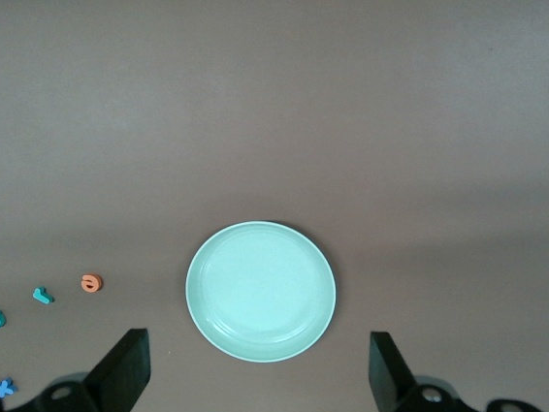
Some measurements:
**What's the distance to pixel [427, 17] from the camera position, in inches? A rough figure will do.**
17

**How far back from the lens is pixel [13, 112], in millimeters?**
505

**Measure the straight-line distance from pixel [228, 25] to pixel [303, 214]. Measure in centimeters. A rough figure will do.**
25

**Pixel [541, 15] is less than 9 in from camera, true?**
no

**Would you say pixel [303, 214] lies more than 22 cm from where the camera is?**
yes

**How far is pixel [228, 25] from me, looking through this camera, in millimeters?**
458

